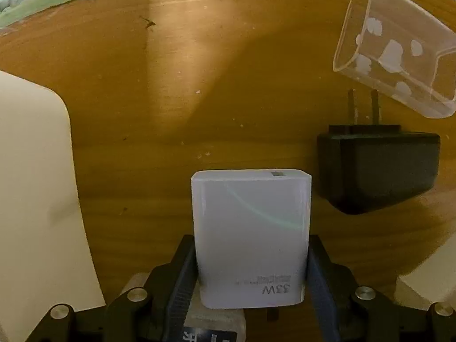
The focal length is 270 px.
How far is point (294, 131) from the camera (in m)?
0.121
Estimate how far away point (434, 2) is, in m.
0.115
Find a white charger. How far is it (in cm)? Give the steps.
Position in the image: (251, 217)
Edge pixels: (195, 239), (308, 237)
Span in the image = √((308 - 195)² + (239 - 237)²) = 113 px
Physical span ≈ 4.3 cm
Distance = focal length × physical span / span in the image = 270 × 4.3 / 113 = 10.3 cm
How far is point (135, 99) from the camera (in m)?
0.114
